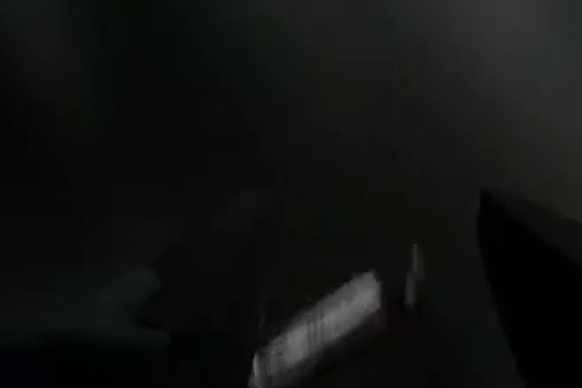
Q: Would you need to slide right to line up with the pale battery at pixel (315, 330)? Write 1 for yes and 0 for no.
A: 0
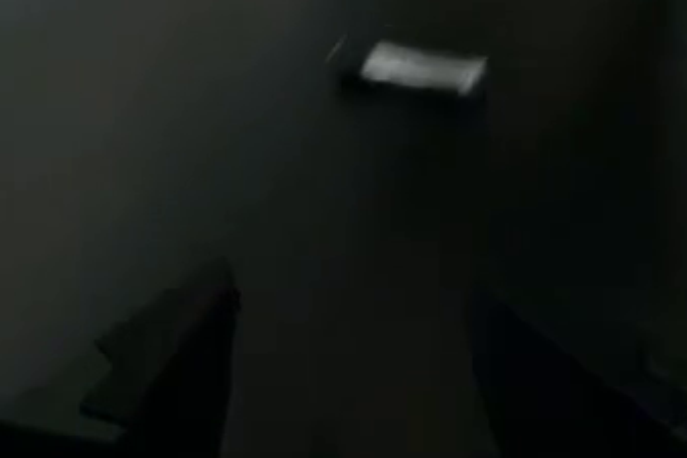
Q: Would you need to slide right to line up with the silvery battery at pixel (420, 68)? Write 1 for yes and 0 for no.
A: 1
